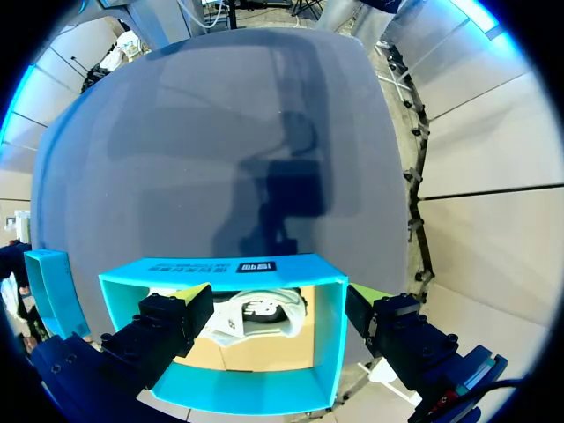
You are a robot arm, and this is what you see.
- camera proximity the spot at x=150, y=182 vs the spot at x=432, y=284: the spot at x=150, y=182
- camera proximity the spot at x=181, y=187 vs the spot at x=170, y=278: the spot at x=170, y=278
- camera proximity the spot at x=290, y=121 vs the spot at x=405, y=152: the spot at x=290, y=121
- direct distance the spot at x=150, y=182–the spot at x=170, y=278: 0.226 metres
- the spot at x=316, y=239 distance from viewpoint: 0.345 metres
